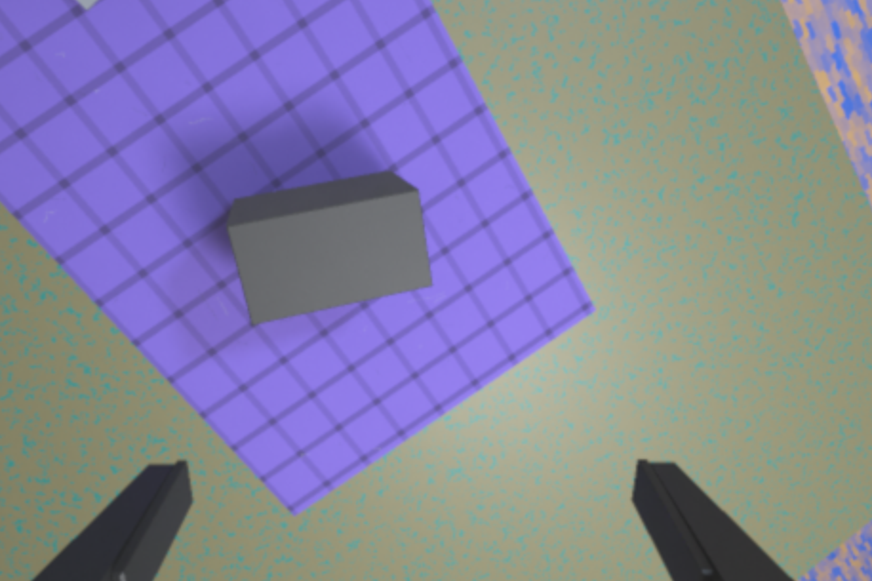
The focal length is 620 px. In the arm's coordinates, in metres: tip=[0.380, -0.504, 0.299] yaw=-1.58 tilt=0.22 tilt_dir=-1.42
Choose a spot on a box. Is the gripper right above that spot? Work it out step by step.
Box: pixel (328, 244)
Going straight down, the gripper lands at: (326, 248)
Error right in the picture ≈ 0.001 m
Error up in the picture ≈ 0.002 m
Picture right, in the arm's axes = (cos(yaw), sin(yaw)) = (cos(-1.58), sin(-1.58)) = (-0.009, -1.000)
Picture up, in the arm's axes = (-sin(yaw), cos(yaw)) = (1.000, -0.009)
Move = error right × picture right + error up × picture up = 0.001 × (-0.009, -1.000) + 0.002 × (1.000, -0.009) = (0.002, -0.001) m
New position = tip + move = (0.380, -0.504) + (0.002, -0.001) = (0.382, -0.505) m
Length of the move = √(0.002² + (-0.001)²) = 0.002 m
Lined up (within 0.02 m)? 0.002 < 0.02, so yes
